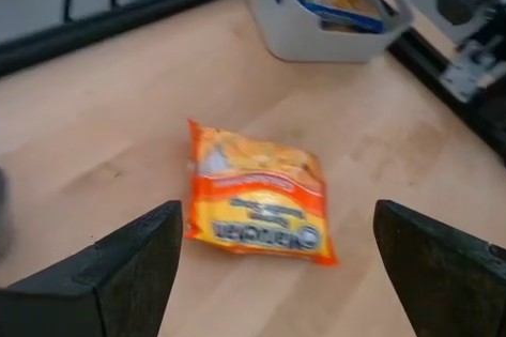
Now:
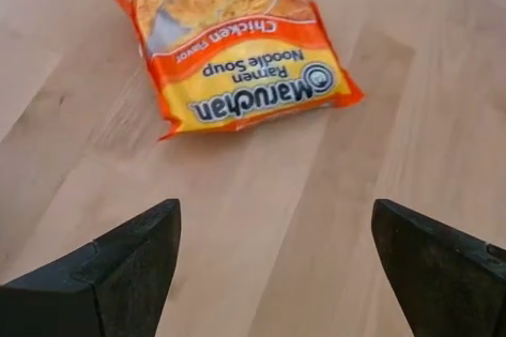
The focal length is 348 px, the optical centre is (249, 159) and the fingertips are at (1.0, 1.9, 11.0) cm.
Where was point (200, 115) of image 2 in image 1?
[216, 231]
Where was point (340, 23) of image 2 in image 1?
[338, 202]
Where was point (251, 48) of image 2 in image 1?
[270, 197]
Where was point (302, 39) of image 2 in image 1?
[307, 204]
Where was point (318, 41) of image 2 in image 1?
[318, 210]
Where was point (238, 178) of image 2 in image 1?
[221, 290]
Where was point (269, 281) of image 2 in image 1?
out of view
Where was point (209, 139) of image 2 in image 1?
[213, 251]
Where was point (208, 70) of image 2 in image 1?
[234, 201]
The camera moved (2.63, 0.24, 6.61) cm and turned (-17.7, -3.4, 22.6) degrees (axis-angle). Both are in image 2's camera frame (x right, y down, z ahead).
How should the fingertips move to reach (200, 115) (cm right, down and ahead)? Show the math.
Match in image 1: (216, 231)
Lens distortion: small
Without the rotation = (216, 231) rotated by (17.7, 3.4, -22.6) degrees = (246, 128)
Disparity in x = 246 - 200 = 46 px
Pixels from centre = 246 - 249 = -3 px
Depth = (focal length * move right - pixels from centre * move ahead) / disparity = (348 * 2.63 - (-3) * 6.61) / 46 = (915.24 - (-19.83)) / 46 = 935.07 / 46 = 20.3 cm
Right of the camera = (x - centre x) * depth / focal length = (200 - 249) * 20.3 / 348 = -2.9 cm
Down from the camera = (y - centre y) * depth / focal length = (115 - 159) * 20.3 / 348 = -2.6 cm
From the fingertips = (right, down, depth) - fingertips = (-2.9, -2.6, 20.3) - (1.0, 1.9, 11.0) = (-3.9, -4.5, 9.3) cm
Between the fingers? no
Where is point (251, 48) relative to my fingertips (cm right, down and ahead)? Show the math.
Match in image 1: (270, 197)
Lens distortion: small
Without the rotation = (270, 197) rotated by (17.7, 3.4, -22.6) degrees = (283, 76)
Disparity in x = 283 - 251 = 32 px
Pixels from centre = 283 - 249 = 34 px
Depth = (focal length * move right - pixels from centre * move ahead) / disparity = (348 * 2.63 - 34 * 6.61) / 32 = (915.24 - 224.74) / 32 = 690.5 / 32 = 21.6 cm
Right of the camera = (x - centre x) * depth / focal length = (251 - 249) * 21.6 / 348 = 0.1 cm
Down from the camera = (y - centre y) * depth / focal length = (48 - 159) * 21.6 / 348 = -6.9 cm
From the fingertips = (right, down, depth) - fingertips = (0.1, -6.9, 21.6) - (1.0, 1.9, 11.0) = (-0.9, -8.8, 10.6) cm
Between the fingers? no
